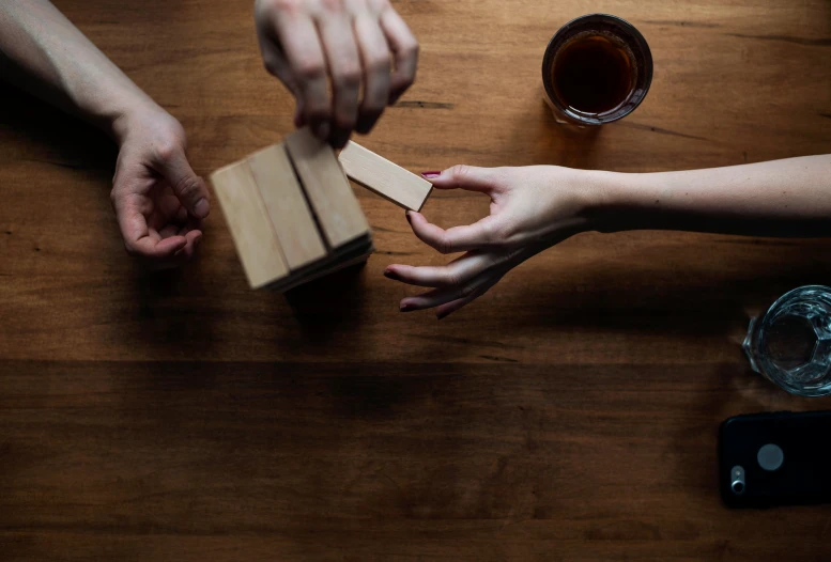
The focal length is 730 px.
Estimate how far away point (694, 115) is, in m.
0.575
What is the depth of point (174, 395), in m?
0.558
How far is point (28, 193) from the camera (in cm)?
56.2
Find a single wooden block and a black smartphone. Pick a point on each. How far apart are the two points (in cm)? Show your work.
Single wooden block: at (287, 206), depth ≈ 40.3 cm
Black smartphone: at (775, 459), depth ≈ 57.0 cm
Gap across the image ≈ 39.5 cm
Depth gap = 57.0 - 40.3 = 16.7 cm
Straight-line distance = √(gap across the image² + depth gap²) = √(39.5² + 16.7²) = 42.9 cm
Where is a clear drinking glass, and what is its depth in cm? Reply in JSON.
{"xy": [596, 71], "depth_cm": 55.2}
